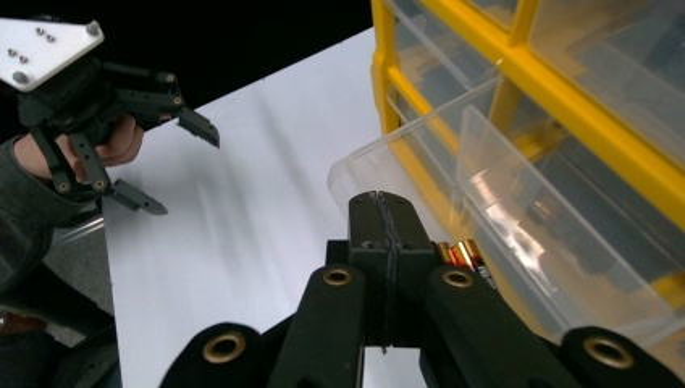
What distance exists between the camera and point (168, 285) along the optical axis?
1.203 feet

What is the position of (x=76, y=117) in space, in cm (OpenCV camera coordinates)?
(-20.2, -5.8, 26.5)

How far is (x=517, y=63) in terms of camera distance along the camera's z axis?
0.157 metres

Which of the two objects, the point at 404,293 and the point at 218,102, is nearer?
the point at 404,293

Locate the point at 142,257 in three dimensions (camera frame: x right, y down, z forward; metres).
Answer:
(-0.221, 0.071, 0.387)

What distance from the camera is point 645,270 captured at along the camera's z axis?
0.202 metres

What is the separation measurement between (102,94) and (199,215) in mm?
167

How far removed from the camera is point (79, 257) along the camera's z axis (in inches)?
44.61

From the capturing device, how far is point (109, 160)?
13.09 inches

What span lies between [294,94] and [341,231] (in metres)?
0.217

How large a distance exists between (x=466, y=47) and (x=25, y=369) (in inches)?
20.84

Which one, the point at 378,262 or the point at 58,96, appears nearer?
the point at 378,262

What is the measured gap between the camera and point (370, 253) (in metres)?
0.079

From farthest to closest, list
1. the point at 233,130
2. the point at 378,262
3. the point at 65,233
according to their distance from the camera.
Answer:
the point at 65,233
the point at 233,130
the point at 378,262

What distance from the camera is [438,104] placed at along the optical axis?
25.8 cm

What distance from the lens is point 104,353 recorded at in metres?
0.425

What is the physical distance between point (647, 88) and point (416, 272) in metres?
0.110
